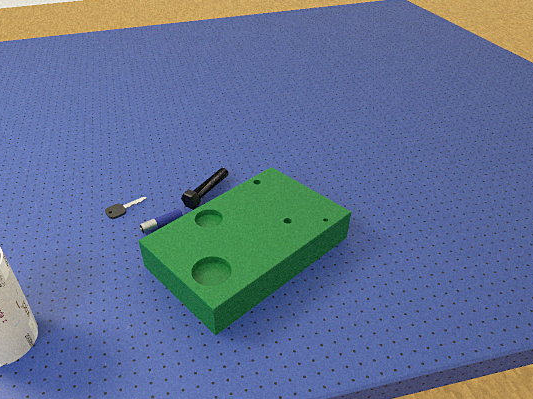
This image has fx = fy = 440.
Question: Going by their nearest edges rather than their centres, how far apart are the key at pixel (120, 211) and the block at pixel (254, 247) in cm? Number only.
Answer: 8

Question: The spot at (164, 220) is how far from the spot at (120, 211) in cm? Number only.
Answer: 6

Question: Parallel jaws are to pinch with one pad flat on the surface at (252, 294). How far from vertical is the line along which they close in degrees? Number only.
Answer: 90

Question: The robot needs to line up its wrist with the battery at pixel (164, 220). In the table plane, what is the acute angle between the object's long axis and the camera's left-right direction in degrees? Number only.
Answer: 36

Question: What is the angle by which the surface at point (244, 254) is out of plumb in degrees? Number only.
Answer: 90

